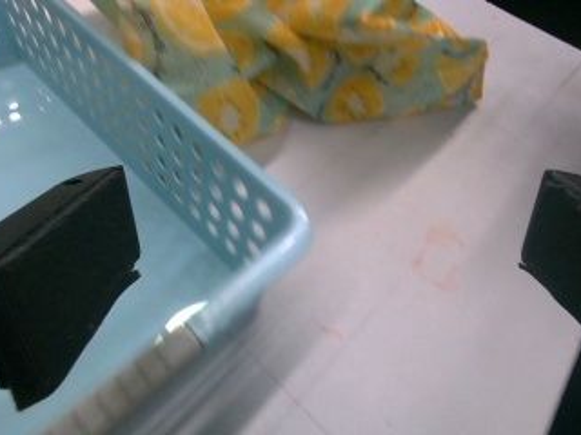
how far away is the surface at (x=547, y=272) from the surface at (x=414, y=64)
Reply in plain English.
The vector from the surface at (x=414, y=64) to the surface at (x=547, y=272) has a length of 26.7 centimetres.
Estimate the extra distance from the camera to the surface at (x=249, y=73) compared with the surface at (x=102, y=272). Reply in plain English.
The camera's distance to the surface at (x=249, y=73) is greater than its distance to the surface at (x=102, y=272) by 20.6 centimetres.
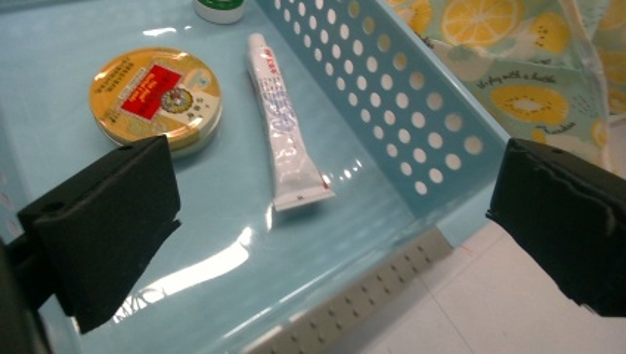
how far away is the surface at (x=24, y=115) from the surface at (x=272, y=304)
Reply in plain English.
The vector from the surface at (x=272, y=304) to the surface at (x=24, y=115) has a length of 18.4 centimetres.
Estimate the extra distance from the camera to the surface at (x=414, y=171) compared with the surface at (x=124, y=329). Reply in plain English.
The camera's distance to the surface at (x=414, y=171) is greater than its distance to the surface at (x=124, y=329) by 4.7 centimetres.
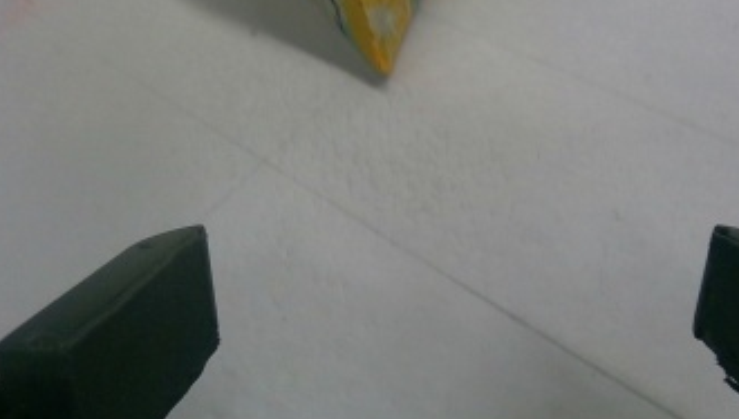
how far away is the surface at (x=663, y=72) from the surface at (x=522, y=95)
Reply in plain English.
The vector from the surface at (x=522, y=95) to the surface at (x=663, y=72) has a length of 5.4 centimetres.
Estimate the extra distance from the camera to the surface at (x=106, y=57) compared with the surface at (x=663, y=72). Reply in plain English.
The camera's distance to the surface at (x=106, y=57) is greater than its distance to the surface at (x=663, y=72) by 3.4 centimetres.
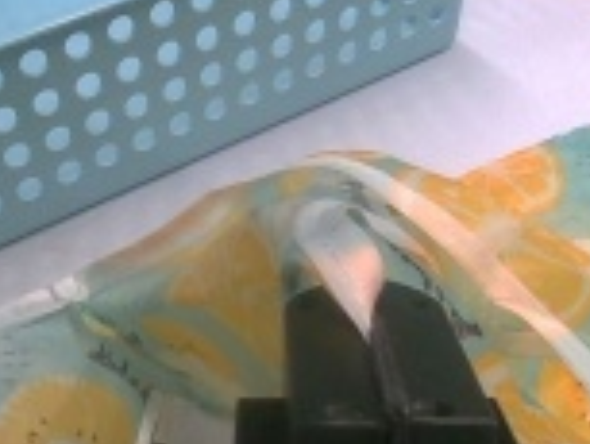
how far away is the surface at (x=79, y=148) from the surface at (x=325, y=40)
Reply in plain English.
The vector from the surface at (x=325, y=40) to the surface at (x=79, y=148) has a length of 10.5 centimetres.
